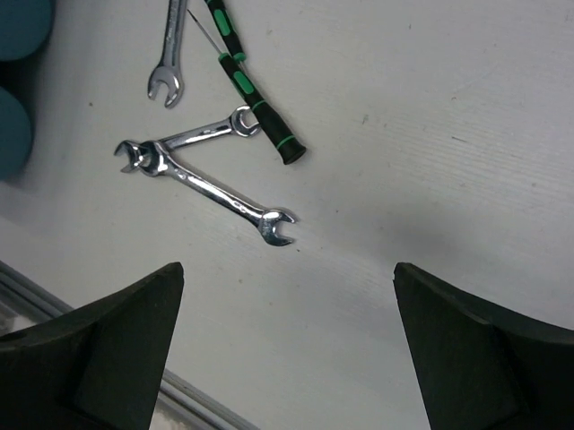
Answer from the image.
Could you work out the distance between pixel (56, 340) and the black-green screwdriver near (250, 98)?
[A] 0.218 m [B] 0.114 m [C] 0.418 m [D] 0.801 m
[A]
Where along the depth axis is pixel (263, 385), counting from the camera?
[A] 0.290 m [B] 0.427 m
[A]
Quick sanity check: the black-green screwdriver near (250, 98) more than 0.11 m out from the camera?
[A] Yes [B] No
[A]
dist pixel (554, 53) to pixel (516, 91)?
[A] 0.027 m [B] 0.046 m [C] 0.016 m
[A]
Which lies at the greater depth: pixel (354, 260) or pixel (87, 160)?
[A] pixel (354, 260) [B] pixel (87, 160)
[B]
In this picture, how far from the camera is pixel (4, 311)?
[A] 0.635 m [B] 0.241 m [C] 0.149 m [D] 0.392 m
[D]
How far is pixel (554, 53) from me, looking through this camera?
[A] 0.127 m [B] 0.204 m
[B]
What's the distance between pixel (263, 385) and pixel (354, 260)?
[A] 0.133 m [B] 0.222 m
[A]
